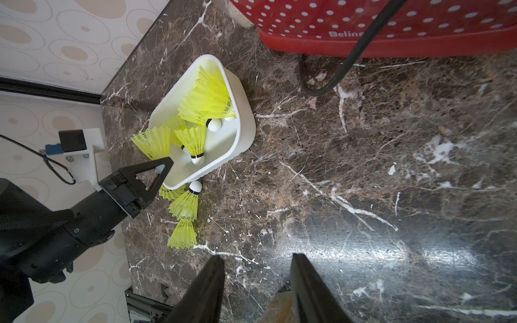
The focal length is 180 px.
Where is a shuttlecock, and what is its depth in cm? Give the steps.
Position in the image: (191, 136)
Endpoints: (189, 128), (196, 164)
Apparent size = √((196 − 189)² + (164 − 128)²) = 37 px
Physical size ≈ 7.2 cm
Distance = focal length × physical size ÷ apparent size = 180 × 7.2 ÷ 37 = 35.0 cm
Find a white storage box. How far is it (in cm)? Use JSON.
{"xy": [218, 145], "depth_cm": 37.2}
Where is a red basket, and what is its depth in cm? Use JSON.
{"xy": [433, 28], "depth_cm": 15.5}
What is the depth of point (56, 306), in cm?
56.6
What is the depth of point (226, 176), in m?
0.37
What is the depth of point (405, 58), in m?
0.20
